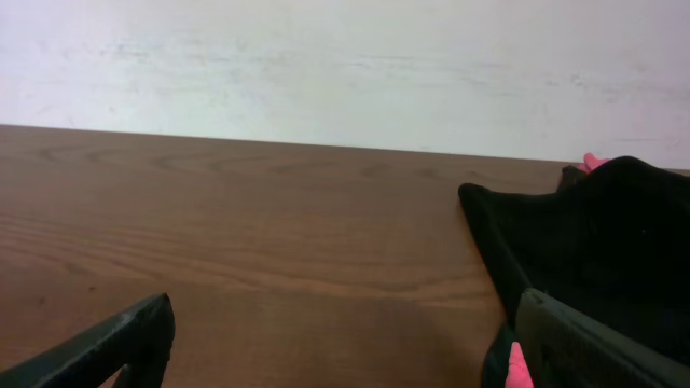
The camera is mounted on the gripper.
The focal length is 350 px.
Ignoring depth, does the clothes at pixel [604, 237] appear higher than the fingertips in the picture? Yes.
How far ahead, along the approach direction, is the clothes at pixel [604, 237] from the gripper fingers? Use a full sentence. The axial distance from the jaws to the clothes at pixel [604, 237] is 25.7 centimetres.
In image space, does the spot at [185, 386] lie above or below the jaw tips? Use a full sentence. The spot at [185, 386] appears below the jaw tips in the photo.
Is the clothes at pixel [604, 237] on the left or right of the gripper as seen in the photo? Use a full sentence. Horizontally, the clothes at pixel [604, 237] are offset from the gripper to the right.
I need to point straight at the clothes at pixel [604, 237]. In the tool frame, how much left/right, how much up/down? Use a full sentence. Aligning the claw with the clothes at pixel [604, 237] in the tool frame takes 28.7 centimetres to the right and 13.2 centimetres down.
